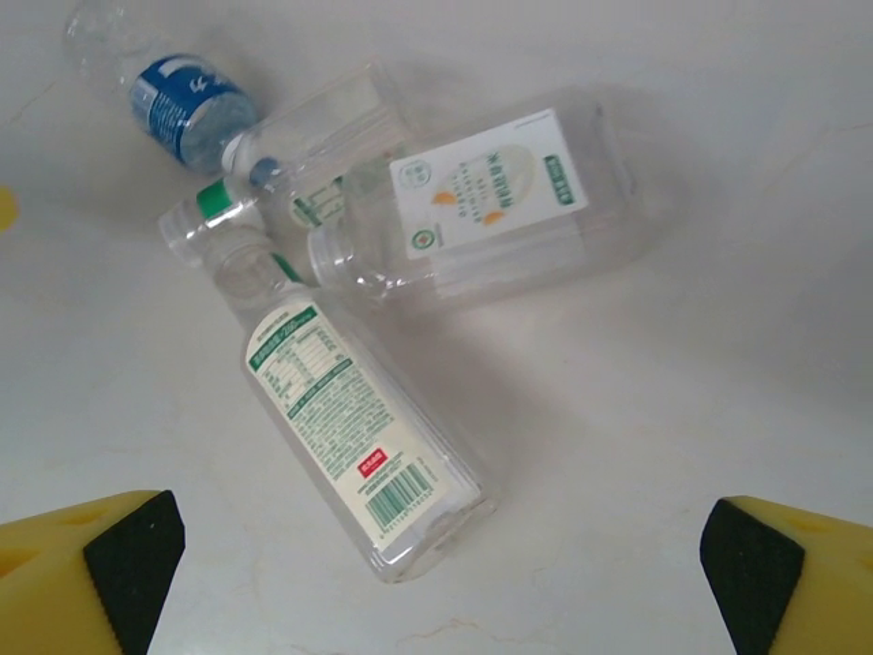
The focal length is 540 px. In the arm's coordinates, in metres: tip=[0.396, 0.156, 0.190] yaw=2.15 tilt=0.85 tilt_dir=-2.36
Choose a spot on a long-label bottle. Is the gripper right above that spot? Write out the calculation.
Long-label bottle: at (362, 444)
Going straight down, the gripper lands at: (521, 525)
Error right in the picture ≈ -0.058 m
Error up in the picture ≈ 0.031 m
Picture right, in the arm's axes = (cos(yaw), sin(yaw)) = (cos(2.15), sin(2.15)) = (-0.547, 0.837)
Picture up, in the arm's axes = (-sin(yaw), cos(yaw)) = (-0.837, -0.547)
Move = error right × picture right + error up × picture up = -0.058 × (-0.547, 0.837) + 0.031 × (-0.837, -0.547) = (0.006, -0.066) m
New position = tip + move = (0.396, 0.156) + (0.006, -0.066) = (0.402, 0.090) m
Distance to move = √(0.006² + (-0.066)²) = 0.066 m
Lined up (within 0.02 m)? 0.066 ≥ 0.02, so no
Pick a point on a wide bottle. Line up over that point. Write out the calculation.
Wide bottle: at (486, 205)
Going straight down, the gripper lands at: (521, 525)
Error right in the picture ≈ -0.006 m
Error up in the picture ≈ 0.143 m
Picture right, in the arm's axes = (cos(yaw), sin(yaw)) = (cos(2.15), sin(2.15)) = (-0.547, 0.837)
Picture up, in the arm's axes = (-sin(yaw), cos(yaw)) = (-0.837, -0.547)
Move = error right × picture right + error up × picture up = -0.006 × (-0.547, 0.837) + 0.143 × (-0.837, -0.547) = (-0.116, -0.083) m
New position = tip + move = (0.396, 0.156) + (-0.116, -0.083) = (0.280, 0.073) m
Distance to move = √((-0.116)² + (-0.083)²) = 0.143 m
Lined up to begin with (within 0.02 m)? 0.143 ≥ 0.02, so no
